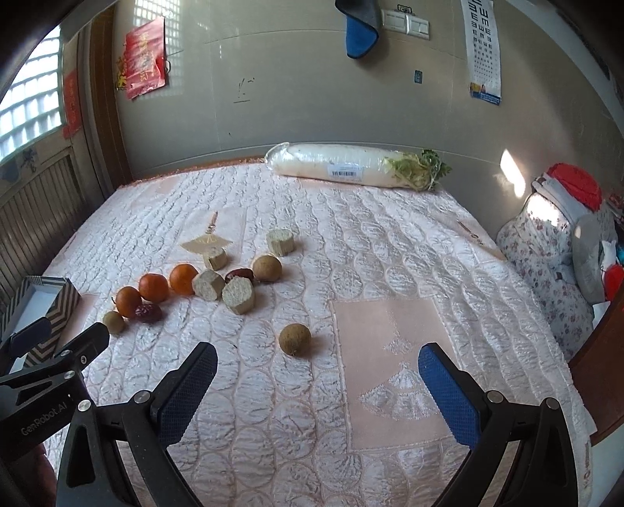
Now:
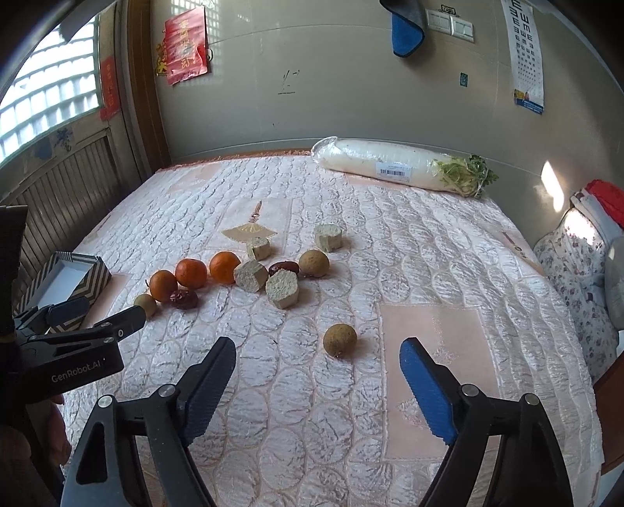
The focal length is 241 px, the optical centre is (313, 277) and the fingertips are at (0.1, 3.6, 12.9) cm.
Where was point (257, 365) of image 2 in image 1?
[220, 370]
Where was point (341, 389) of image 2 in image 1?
[301, 385]
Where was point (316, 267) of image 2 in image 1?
[269, 272]
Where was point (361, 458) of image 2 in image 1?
[327, 450]
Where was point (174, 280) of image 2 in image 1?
[138, 295]
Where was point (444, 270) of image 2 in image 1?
[396, 264]
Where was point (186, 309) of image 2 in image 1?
[152, 323]
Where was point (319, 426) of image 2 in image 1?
[283, 423]
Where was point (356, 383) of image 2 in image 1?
[315, 379]
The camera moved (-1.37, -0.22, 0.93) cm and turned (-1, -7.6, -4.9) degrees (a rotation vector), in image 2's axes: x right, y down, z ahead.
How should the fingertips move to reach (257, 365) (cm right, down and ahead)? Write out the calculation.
In image 1: (220, 370)
Lens distortion: too large to triangulate
Estimated depth ≈ 17.2 cm
Right of the camera ≈ -4.3 cm
Down from the camera ≈ 6.8 cm
From the fingertips = (right, down, depth) - fingertips = (-4.3, 6.8, 17.2) - (0.1, 3.6, 12.9) = (-4.4, 3.2, 4.3) cm
Would the fingertips close on that exact spot? no
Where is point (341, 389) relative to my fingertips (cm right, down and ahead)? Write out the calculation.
In image 1: (301, 385)
Lens distortion: too large to triangulate
Estimated depth ≈ 15.7 cm
Right of the camera ≈ 2.0 cm
Down from the camera ≈ 7.9 cm
From the fingertips = (right, down, depth) - fingertips = (2.0, 7.9, 15.7) - (0.1, 3.6, 12.9) = (1.9, 4.3, 2.8) cm
Would the fingertips close on that exact spot? no
